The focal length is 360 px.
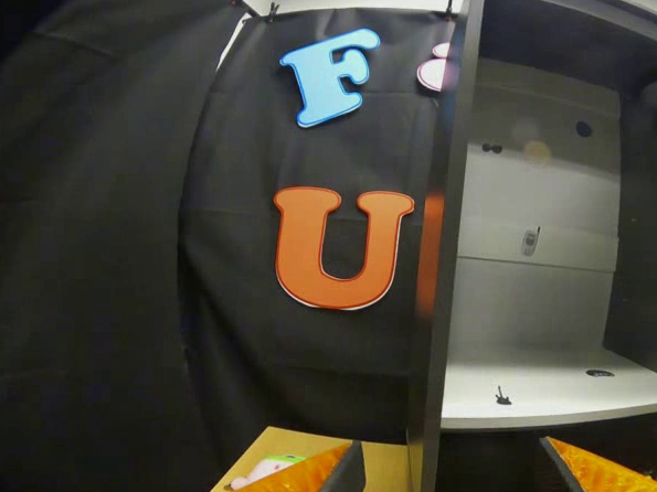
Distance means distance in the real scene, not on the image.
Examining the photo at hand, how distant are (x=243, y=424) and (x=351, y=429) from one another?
311mm

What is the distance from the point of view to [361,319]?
2.441 ft

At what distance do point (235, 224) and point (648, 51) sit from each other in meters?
0.89

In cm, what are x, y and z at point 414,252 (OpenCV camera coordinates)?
(18.1, 1.4, 72.9)

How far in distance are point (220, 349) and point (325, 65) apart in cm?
84.8

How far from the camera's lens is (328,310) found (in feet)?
2.51

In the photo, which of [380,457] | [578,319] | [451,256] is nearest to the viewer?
[451,256]

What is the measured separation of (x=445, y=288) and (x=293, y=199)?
0.59 meters

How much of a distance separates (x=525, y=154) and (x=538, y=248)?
0.632ft

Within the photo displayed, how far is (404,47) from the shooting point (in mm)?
798

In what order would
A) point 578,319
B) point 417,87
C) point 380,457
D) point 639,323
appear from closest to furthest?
point 639,323, point 578,319, point 380,457, point 417,87

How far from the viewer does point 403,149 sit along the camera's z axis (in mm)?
770

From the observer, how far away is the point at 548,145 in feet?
1.69

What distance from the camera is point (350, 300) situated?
0.76 metres

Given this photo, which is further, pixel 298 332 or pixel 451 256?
pixel 298 332

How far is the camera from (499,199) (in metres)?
0.53

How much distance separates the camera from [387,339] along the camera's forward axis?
728mm

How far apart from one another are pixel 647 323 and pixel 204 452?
3.693ft

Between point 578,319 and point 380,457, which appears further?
point 380,457

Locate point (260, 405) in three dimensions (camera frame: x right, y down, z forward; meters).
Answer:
(-0.208, 0.445, 0.826)

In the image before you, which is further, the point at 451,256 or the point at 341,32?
the point at 341,32

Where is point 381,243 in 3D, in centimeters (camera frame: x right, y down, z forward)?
(11.2, -0.7, 74.6)

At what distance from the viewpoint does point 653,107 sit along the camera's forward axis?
366 mm
